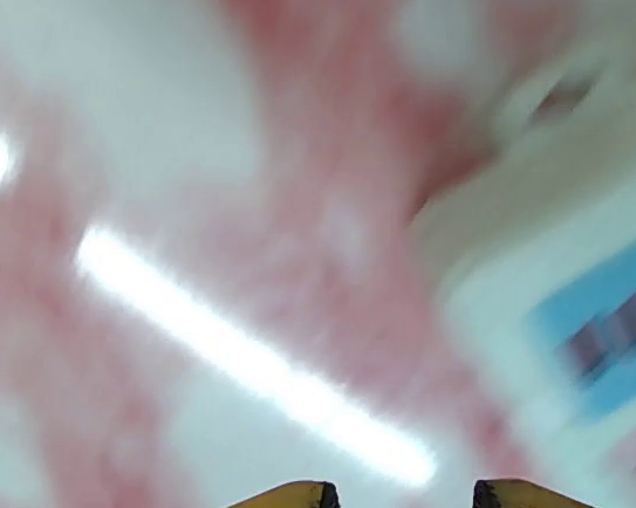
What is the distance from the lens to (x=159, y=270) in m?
0.156

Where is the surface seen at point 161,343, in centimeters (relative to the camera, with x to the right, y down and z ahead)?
(-3.3, 1.9, 16.4)

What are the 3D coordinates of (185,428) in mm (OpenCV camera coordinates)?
(-30, 40, 175)

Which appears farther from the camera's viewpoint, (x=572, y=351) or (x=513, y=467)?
(x=513, y=467)

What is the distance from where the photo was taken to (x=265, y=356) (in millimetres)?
167

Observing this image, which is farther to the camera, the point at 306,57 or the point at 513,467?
the point at 513,467

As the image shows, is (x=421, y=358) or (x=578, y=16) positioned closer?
(x=578, y=16)

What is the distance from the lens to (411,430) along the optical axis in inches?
7.10

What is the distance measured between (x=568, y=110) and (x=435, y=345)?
0.058 meters

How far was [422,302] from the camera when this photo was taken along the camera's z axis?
0.541ft

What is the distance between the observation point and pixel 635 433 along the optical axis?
0.487ft

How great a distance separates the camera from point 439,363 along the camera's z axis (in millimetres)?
172

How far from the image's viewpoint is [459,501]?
19.3 cm

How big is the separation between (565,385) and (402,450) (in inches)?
2.14

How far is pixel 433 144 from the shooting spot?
0.149 meters

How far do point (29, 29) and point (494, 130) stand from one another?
0.090m

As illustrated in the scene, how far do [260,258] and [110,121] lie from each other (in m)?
0.040

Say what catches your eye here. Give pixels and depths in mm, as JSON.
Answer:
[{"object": "blue panel", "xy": [622, 313], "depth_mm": 135}]
